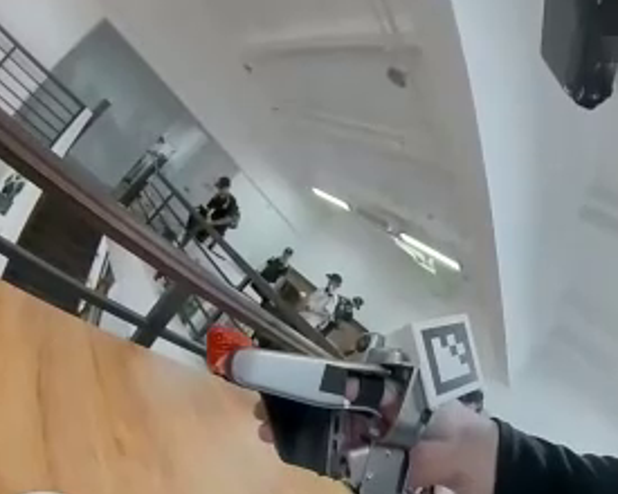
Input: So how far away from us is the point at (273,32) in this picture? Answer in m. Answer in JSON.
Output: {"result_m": 4.2}
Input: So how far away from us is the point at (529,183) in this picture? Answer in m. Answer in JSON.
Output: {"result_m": 1.6}
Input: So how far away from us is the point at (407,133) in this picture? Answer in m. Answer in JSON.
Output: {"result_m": 3.5}
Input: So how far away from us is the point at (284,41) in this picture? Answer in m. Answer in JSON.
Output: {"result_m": 4.1}
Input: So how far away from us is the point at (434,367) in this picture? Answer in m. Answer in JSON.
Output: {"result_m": 0.2}
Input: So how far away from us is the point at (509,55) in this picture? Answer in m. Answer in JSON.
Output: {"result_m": 1.1}
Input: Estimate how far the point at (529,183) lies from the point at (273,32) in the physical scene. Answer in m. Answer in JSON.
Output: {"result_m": 3.8}
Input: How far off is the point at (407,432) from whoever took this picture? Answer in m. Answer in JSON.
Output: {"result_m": 0.2}
